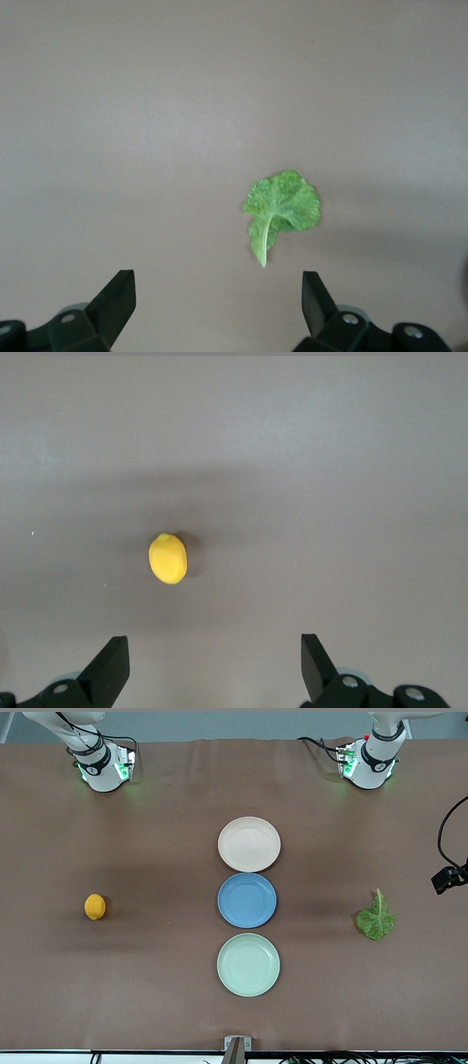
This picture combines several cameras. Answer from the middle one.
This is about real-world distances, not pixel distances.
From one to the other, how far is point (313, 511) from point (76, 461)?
41.8cm

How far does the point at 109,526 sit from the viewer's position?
53.0 centimetres

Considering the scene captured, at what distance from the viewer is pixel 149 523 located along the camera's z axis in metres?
0.53

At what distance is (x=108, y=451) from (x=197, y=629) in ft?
1.22

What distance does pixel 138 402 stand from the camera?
1.554 feet

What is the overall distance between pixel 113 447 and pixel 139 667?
44.2 cm

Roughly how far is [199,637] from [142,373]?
1.590 ft

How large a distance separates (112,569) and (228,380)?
392 millimetres

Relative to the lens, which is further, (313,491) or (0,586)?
(0,586)

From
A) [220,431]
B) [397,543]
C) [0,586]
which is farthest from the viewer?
[0,586]

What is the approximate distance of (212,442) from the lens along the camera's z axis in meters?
0.49

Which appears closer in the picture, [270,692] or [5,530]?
[5,530]

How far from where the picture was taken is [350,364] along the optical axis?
45.4cm

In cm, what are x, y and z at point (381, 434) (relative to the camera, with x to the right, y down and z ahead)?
(24.3, -16.1, 48.0)

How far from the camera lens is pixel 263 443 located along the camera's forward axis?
0.49 m

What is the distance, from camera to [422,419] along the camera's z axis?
18.64 inches

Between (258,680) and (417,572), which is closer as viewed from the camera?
(417,572)

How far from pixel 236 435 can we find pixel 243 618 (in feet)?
1.11

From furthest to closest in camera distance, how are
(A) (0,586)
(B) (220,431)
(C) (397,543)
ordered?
(A) (0,586) > (C) (397,543) > (B) (220,431)

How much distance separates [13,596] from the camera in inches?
22.50

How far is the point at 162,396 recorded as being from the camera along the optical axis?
0.47 metres

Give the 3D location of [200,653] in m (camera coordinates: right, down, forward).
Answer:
(-0.069, 0.249, 0.598)

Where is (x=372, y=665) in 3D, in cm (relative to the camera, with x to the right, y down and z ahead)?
(28.6, 27.5, 59.9)
